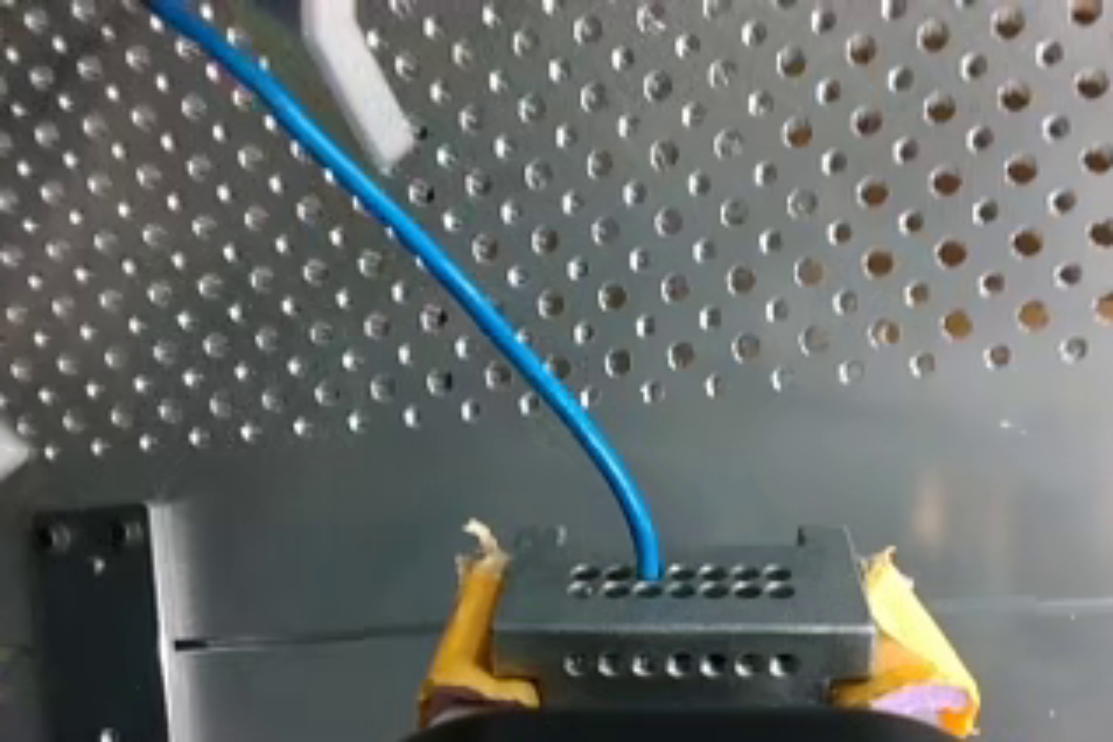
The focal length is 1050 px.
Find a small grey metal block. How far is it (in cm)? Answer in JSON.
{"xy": [733, 635], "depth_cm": 10.7}
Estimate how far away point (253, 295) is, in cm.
35.2
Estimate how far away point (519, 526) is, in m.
0.332
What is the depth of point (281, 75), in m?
0.347
